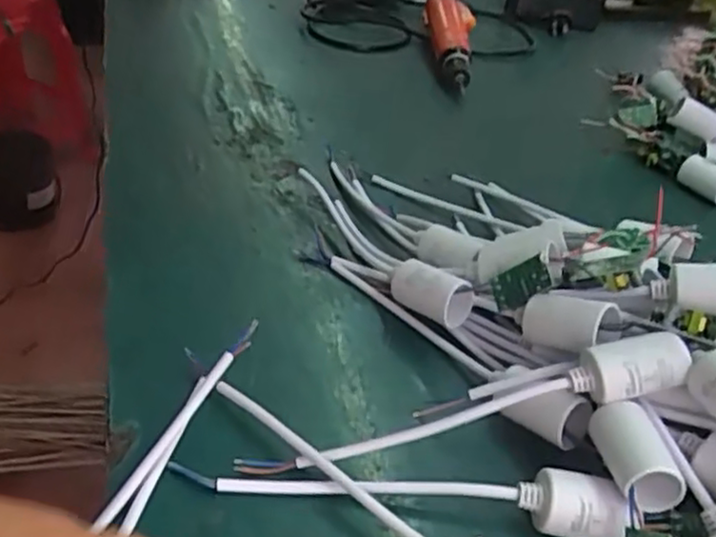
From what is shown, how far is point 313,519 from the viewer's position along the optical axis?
1.036 ft

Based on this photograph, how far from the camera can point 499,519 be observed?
330mm

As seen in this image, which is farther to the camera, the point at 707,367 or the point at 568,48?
the point at 568,48

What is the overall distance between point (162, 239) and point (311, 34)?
0.468 m

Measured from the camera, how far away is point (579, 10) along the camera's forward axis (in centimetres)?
94.4

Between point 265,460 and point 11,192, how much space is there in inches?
65.56

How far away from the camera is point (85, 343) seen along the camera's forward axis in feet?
5.008

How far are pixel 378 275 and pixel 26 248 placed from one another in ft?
5.096

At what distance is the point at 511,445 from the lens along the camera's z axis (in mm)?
353

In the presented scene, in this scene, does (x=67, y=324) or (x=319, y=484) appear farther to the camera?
(x=67, y=324)

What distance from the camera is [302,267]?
0.464 metres

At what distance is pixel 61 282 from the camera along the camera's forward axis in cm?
152.0

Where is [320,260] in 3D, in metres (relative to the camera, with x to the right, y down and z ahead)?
(-0.025, -0.005, 0.471)

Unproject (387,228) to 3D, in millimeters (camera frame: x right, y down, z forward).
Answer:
(20, -28, 498)

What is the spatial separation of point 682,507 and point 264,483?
0.187 meters

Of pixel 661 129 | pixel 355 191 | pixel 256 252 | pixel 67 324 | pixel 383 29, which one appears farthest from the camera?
pixel 67 324

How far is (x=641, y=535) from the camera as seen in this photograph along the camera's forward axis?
0.976 ft

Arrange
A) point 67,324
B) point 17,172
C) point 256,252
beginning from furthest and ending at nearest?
point 17,172 → point 67,324 → point 256,252

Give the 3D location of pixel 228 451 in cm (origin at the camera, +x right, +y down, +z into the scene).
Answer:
(-6.0, 8.5, 33.0)

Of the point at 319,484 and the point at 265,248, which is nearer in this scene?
the point at 319,484

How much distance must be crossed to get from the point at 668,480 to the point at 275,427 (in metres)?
0.175

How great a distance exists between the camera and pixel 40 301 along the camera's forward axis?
1531 mm

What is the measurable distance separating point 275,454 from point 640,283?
0.204m
